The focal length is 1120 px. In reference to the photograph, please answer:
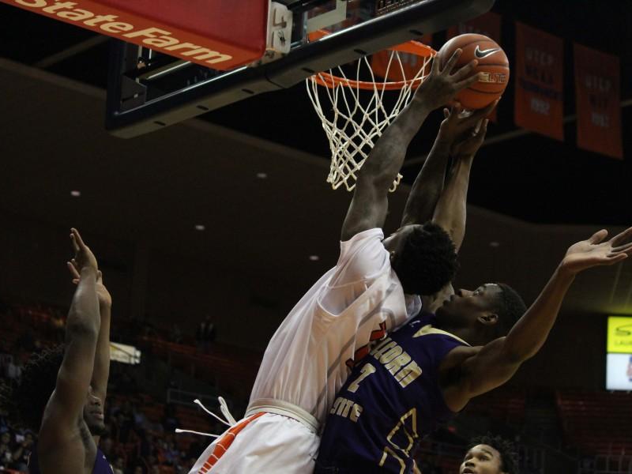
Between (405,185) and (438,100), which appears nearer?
(438,100)

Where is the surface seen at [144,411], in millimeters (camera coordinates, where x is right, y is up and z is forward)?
(-2409, -2453, 15783)

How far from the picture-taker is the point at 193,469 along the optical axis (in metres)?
3.71

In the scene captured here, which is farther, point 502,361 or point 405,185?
point 405,185

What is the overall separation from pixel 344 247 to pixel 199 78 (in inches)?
52.0

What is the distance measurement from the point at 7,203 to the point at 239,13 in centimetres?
1690

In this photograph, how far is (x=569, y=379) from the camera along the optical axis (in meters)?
25.6

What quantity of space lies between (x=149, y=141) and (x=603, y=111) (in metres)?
6.42

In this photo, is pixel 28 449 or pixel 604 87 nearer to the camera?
pixel 28 449

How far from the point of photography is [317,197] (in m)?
18.5

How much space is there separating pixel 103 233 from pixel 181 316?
2.58 meters

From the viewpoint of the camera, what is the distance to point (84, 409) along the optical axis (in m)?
3.98

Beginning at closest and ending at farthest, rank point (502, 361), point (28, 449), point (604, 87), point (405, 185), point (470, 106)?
point (502, 361), point (470, 106), point (28, 449), point (604, 87), point (405, 185)

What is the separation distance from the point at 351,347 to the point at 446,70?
1019 millimetres

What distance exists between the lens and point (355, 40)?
4.07 meters

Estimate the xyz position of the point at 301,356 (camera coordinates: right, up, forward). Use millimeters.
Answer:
(-47, -385, 3618)

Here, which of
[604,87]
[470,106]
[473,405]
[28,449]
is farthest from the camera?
[473,405]

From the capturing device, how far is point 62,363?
3713 mm

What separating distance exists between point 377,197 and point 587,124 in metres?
10.7

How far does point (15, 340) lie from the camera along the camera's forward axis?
1616 cm

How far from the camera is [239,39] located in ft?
13.7

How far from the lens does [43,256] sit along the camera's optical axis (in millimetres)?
21240

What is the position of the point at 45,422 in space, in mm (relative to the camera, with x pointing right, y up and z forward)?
(-877, -600, 3651)
